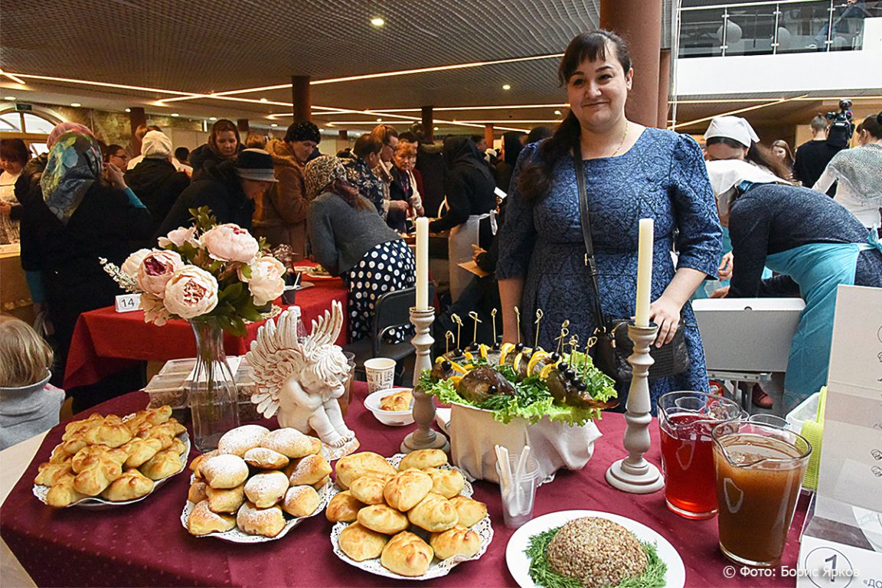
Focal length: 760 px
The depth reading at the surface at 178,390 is 1.66 m.
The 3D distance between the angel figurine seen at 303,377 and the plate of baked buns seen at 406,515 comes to 0.39 m.
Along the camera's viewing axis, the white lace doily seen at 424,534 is 1.14 m out.
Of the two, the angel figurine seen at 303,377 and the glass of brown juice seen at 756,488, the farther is the angel figurine.
